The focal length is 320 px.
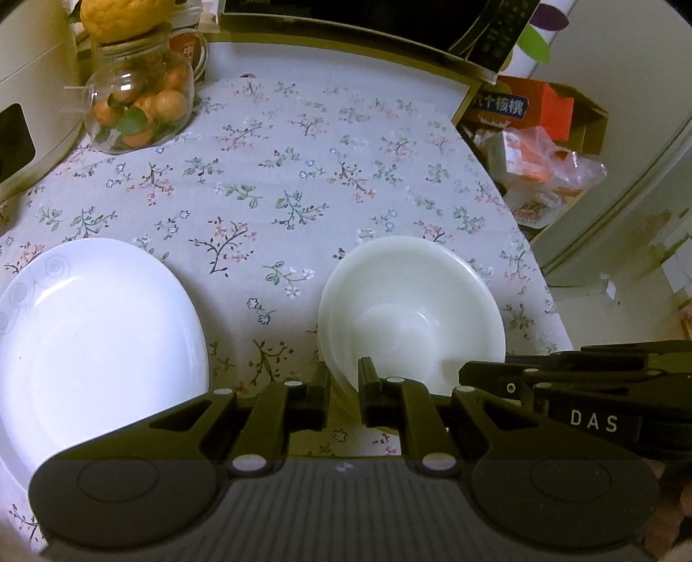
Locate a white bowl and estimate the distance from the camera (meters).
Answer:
(411,311), 0.219 meters

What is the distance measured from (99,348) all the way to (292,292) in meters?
0.152

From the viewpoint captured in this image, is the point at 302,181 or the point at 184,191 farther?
the point at 302,181

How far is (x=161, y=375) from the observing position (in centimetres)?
16.6

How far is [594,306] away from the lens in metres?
0.907

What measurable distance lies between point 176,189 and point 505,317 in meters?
0.348

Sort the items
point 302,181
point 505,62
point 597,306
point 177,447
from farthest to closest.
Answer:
point 597,306 → point 505,62 → point 302,181 → point 177,447

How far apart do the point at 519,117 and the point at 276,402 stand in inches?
29.54

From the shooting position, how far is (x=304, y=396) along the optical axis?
0.340 ft

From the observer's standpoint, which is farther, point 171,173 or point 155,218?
point 171,173

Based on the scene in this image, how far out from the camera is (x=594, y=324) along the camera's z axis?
86.2 centimetres

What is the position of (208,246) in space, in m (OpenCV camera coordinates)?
(-0.111, -0.039, 0.246)

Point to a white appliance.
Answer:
[26,108]

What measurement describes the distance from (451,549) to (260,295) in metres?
0.223

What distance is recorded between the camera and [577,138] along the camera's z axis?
58.3cm

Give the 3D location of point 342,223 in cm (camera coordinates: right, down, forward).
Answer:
(-0.1, -6.7, 29.9)

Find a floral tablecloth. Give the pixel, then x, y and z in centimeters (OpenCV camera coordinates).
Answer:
(302, 172), at (-4.3, -12.6, 31.6)

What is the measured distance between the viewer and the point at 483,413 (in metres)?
0.076

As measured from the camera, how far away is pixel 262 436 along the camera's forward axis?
0.224ft

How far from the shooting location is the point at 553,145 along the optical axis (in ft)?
1.525
